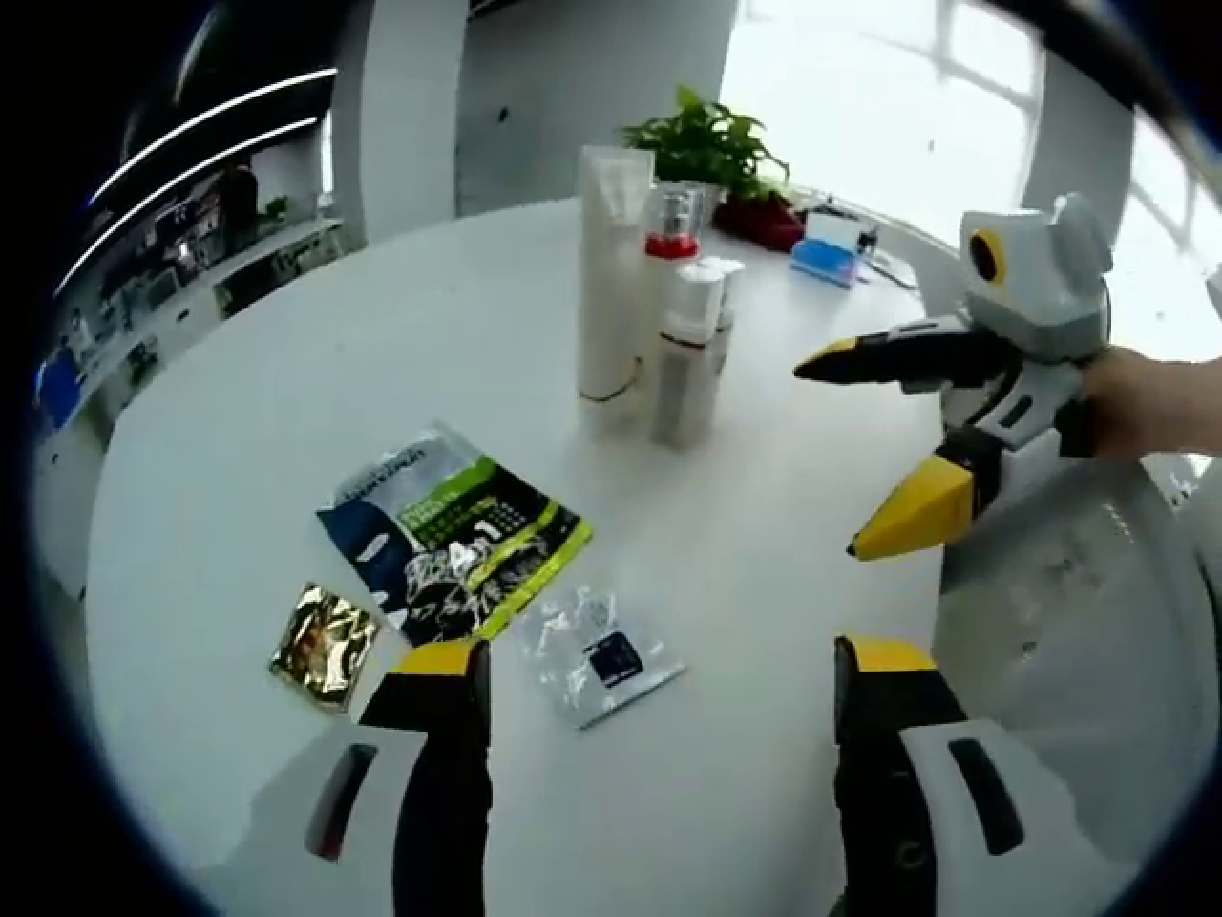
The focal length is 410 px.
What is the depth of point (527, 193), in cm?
235.9
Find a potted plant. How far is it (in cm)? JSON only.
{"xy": [707, 144], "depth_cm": 68.9}
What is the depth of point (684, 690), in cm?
16.7
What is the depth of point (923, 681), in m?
0.074
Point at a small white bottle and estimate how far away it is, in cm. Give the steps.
Location: (684, 381)
Opposite edges: (655, 351), (712, 359)
Size in the image = √((712 − 655)² + (359 − 351)²) = 58 px
Physical size ≈ 3.4 cm
Distance from the camera = focal length × physical size ÷ size in the image = 410 × 3.4 ÷ 58 = 24.0 cm
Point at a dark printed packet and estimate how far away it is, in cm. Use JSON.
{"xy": [451, 543], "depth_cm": 20.1}
